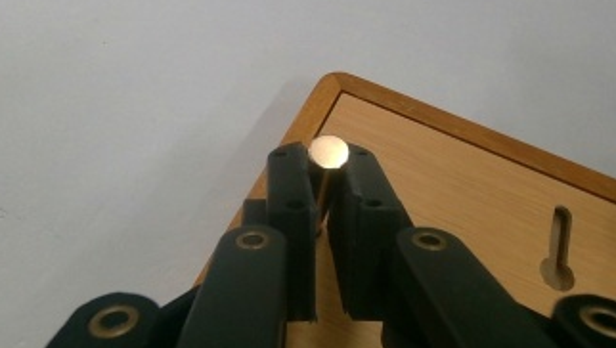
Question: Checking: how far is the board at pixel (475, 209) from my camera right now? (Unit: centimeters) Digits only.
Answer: 13.4

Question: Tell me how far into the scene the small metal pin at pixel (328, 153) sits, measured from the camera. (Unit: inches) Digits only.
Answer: 3.8

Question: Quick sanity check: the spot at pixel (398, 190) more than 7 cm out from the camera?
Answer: Yes

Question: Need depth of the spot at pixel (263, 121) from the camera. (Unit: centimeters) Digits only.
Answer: 15.4

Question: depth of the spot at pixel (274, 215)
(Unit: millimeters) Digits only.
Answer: 78

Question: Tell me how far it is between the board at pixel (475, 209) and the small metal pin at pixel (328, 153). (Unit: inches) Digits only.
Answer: 2.5

